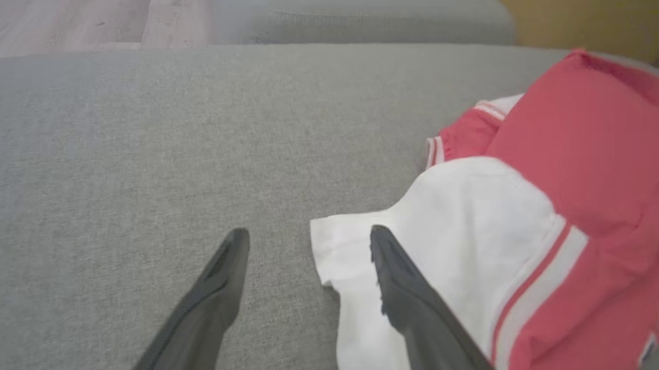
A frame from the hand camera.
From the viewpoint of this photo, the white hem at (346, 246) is 16 cm away.
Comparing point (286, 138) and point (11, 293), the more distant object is point (286, 138).
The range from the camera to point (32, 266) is 13 cm.
